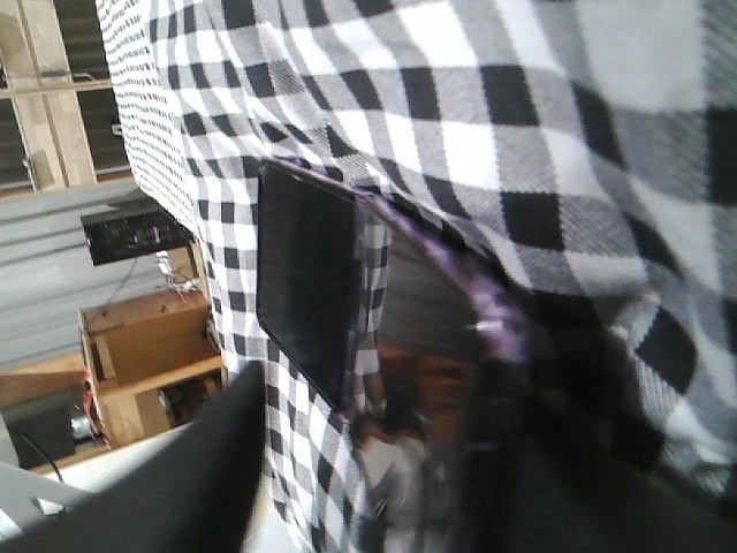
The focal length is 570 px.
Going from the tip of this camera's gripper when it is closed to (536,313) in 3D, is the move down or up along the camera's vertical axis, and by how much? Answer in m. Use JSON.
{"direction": "up", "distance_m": 0.020}

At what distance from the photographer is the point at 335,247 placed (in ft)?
0.556

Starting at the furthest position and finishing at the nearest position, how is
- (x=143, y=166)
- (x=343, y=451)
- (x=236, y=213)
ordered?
(x=143, y=166) > (x=236, y=213) > (x=343, y=451)

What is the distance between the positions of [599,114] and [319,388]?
0.152 metres

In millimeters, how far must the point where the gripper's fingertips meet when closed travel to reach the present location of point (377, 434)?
22

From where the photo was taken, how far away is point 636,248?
0.072 m

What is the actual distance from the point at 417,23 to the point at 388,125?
0.026 metres

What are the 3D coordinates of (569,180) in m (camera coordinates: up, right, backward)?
(0.010, 0.026, -0.074)

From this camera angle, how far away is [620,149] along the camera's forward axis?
6.1 cm

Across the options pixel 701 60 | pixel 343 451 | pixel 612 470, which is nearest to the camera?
pixel 701 60

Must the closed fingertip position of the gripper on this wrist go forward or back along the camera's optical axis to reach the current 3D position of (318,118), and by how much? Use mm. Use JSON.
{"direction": "forward", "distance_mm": 33}

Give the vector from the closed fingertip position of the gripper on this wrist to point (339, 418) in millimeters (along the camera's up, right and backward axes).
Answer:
(-24, -11, -70)

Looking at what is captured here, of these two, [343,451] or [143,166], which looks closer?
[343,451]

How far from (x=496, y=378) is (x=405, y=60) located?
5.8 cm

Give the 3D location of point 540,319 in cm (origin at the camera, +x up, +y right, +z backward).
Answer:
(-1.1, 3.0, -9.9)

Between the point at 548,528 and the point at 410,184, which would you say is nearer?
the point at 548,528

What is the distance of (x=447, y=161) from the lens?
0.097 metres

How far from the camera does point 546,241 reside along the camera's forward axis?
0.285 ft

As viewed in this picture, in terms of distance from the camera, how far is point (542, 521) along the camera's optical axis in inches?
3.15

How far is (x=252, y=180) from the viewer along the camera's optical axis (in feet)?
0.705

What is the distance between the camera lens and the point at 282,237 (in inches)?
7.89

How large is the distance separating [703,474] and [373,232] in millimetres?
88

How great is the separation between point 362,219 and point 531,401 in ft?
0.233

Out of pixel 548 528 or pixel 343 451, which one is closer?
pixel 548 528

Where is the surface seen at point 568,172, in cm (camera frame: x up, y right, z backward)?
(1.1, 2.5, -7.3)

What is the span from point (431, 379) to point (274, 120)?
9.8cm

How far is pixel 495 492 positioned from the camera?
4.01 inches
